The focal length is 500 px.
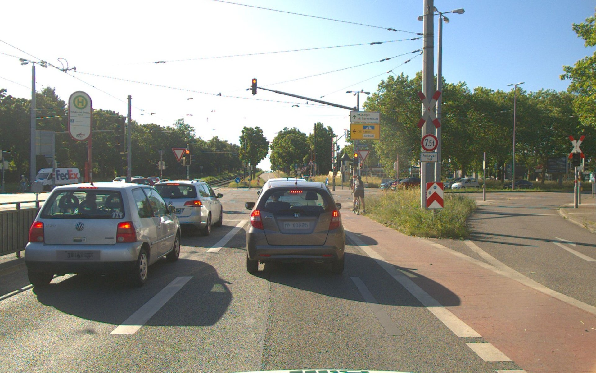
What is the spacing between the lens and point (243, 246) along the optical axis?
11497mm

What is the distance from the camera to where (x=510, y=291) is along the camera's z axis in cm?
723

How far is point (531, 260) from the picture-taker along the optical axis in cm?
1030

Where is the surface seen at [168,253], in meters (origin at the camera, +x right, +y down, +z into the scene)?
(-2.38, 1.18, 8.88)

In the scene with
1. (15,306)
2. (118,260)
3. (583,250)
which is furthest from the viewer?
(583,250)

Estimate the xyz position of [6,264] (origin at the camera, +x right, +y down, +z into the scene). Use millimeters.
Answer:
(-4972, 1293, 8397)

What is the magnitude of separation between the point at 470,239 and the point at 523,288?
6.74 metres

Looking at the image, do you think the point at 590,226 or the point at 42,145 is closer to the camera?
the point at 590,226

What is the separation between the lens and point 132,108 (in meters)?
16.4

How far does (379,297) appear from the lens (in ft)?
22.1

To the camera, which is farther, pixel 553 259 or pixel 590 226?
pixel 590 226

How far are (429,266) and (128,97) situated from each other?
11.4 metres

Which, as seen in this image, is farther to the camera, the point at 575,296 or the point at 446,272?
the point at 446,272

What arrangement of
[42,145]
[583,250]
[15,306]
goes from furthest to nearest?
[42,145] > [583,250] > [15,306]

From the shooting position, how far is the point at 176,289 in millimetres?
7000

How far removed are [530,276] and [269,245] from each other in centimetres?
444

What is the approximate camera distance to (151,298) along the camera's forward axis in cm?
655

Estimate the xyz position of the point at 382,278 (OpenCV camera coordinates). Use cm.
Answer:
(129, 146, 809)

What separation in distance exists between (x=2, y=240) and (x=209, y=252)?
12.4ft

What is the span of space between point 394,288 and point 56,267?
186 inches

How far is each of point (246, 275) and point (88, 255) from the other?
2.52 m

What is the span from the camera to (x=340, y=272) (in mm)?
8520

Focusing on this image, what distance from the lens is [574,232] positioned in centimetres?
1615
